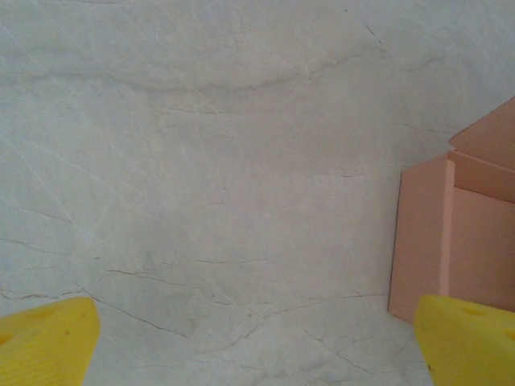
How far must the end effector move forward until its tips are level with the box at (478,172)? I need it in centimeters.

12.7

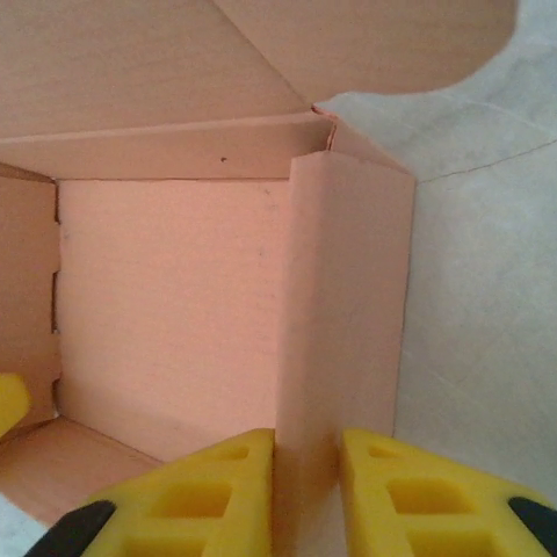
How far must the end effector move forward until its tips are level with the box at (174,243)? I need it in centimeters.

7.1

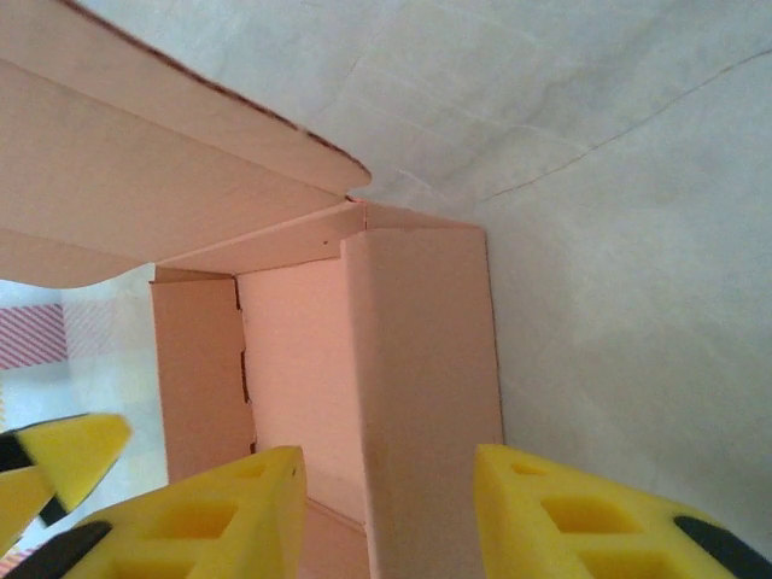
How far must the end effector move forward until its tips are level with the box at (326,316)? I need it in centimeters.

8.5

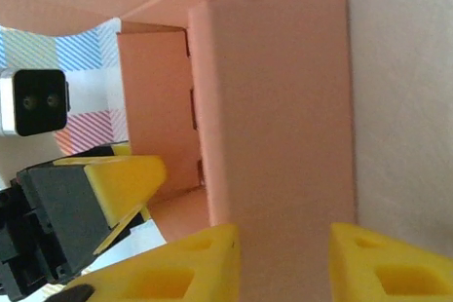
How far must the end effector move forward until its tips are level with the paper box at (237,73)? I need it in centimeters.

1.8

